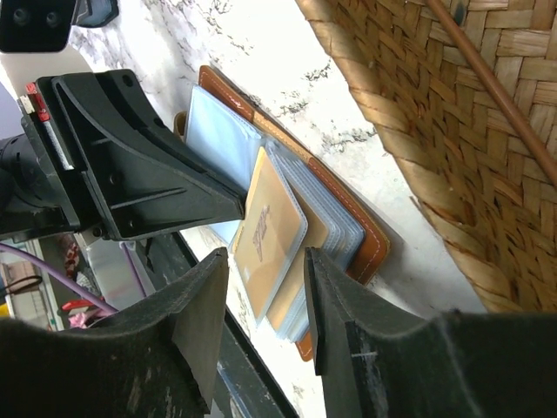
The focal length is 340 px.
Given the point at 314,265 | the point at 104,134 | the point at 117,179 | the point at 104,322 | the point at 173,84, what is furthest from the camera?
the point at 173,84

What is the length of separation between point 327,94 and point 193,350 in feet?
0.367

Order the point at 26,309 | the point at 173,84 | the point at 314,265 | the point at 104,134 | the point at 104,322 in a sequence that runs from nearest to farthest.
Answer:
1. the point at 104,322
2. the point at 314,265
3. the point at 104,134
4. the point at 173,84
5. the point at 26,309

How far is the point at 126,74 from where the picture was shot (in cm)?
21.8

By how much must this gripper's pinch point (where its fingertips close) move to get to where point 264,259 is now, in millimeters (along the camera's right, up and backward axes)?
(-3, -6, -36)

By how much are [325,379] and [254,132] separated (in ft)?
0.397

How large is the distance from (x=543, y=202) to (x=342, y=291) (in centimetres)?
5.7

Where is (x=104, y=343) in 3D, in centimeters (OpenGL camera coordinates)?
(-2.5, -1.9, -4.8)

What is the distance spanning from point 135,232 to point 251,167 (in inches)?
3.51

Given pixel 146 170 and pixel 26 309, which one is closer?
pixel 146 170

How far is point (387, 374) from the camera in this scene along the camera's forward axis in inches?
1.96

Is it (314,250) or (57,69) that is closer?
(314,250)

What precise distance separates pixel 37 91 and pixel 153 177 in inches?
2.86

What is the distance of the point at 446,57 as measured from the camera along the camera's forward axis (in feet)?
0.322

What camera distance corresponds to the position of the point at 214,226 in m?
0.230

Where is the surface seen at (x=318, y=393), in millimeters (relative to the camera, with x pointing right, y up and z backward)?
(23, -113, -210)

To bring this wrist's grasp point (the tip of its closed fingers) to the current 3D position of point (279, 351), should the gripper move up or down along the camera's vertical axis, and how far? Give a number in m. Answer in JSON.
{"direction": "down", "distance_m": 0.077}

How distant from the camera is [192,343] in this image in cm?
9.2

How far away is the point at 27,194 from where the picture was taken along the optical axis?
22.9 centimetres

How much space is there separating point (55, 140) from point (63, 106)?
20 millimetres

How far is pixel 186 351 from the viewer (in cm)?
8.6

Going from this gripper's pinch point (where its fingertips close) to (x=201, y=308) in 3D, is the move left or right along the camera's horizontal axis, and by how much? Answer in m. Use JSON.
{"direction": "left", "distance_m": 0.018}

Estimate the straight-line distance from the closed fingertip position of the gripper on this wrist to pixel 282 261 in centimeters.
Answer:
2.3

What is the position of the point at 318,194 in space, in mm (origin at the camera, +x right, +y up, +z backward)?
(16, 7, -151)

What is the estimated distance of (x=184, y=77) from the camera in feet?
0.801

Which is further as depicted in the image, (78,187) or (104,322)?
(78,187)

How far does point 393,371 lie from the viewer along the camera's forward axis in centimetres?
4.8
